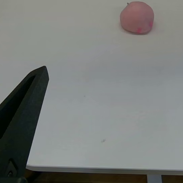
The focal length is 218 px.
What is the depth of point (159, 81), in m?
0.332
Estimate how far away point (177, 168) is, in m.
0.243
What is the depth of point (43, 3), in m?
0.494
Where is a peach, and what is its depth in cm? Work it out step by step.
Pixel: (137, 17)
Edge pixels: (120, 14), (153, 20)
Span in pixels = sqrt((153 - 120)**2 + (20 - 14)**2) = 34 px
Physical span ~ 6.4 cm
Distance from the camera = focal length * physical span / span in pixels = 218 * 6.4 / 34 = 41.0 cm
